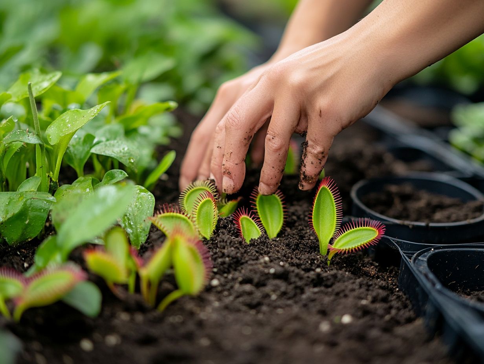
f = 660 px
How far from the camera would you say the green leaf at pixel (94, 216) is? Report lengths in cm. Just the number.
44
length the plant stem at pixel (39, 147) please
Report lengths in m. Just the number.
0.09
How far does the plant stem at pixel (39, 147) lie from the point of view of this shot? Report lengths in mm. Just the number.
529
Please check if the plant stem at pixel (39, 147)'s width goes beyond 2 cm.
No.
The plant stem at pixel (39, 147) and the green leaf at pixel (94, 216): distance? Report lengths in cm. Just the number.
12
